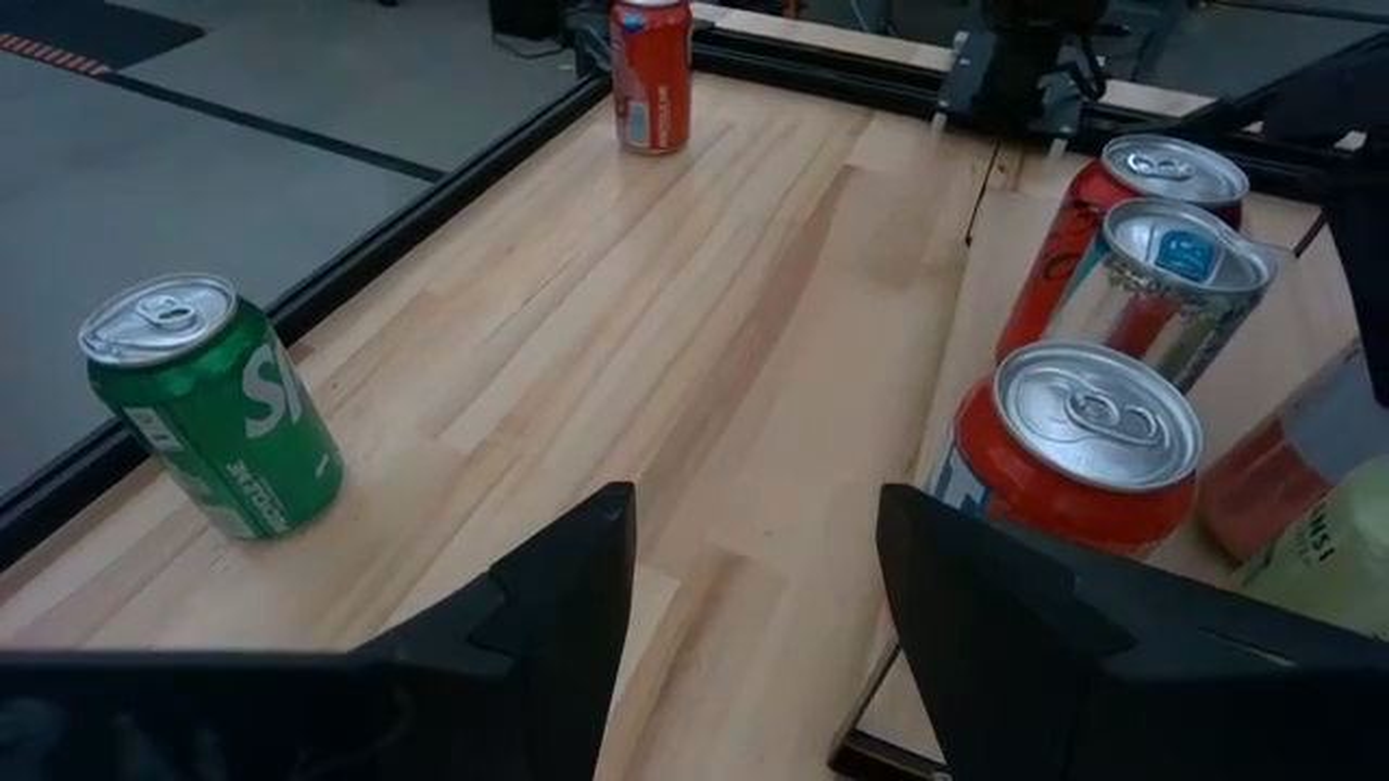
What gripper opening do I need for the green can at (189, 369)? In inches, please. 2.6 in.
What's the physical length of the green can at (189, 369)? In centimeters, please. 12.9 cm.
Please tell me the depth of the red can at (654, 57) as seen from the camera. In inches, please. 21.6 in.
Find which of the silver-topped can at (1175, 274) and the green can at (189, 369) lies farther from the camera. The green can.
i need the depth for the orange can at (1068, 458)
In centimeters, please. 18.3 cm.
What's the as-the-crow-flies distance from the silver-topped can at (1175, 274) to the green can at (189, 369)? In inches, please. 13.8 in.
